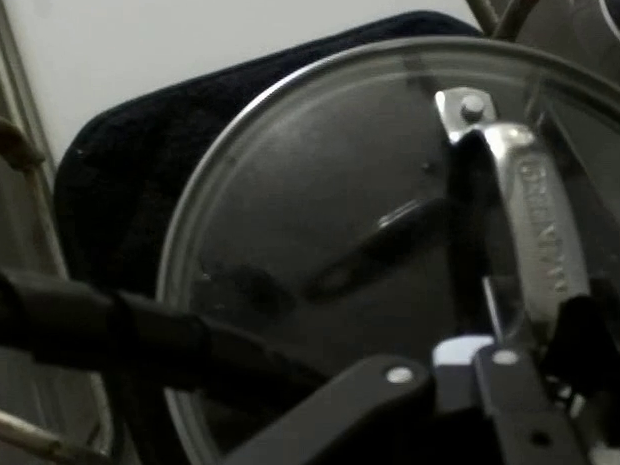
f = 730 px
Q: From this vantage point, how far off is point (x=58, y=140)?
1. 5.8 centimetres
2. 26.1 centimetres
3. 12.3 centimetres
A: 2. 26.1 centimetres
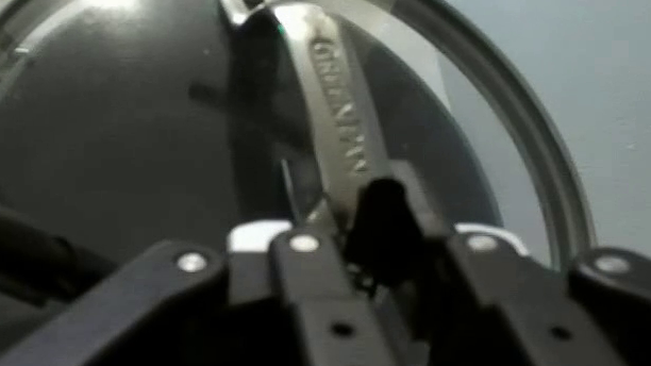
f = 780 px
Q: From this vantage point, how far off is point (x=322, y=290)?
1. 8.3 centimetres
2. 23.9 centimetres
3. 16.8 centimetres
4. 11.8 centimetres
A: 4. 11.8 centimetres
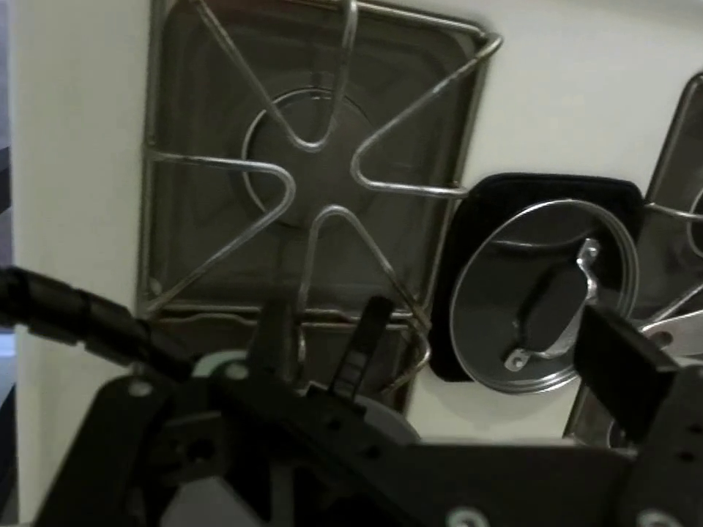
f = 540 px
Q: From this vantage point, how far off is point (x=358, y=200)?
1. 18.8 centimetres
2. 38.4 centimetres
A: 2. 38.4 centimetres
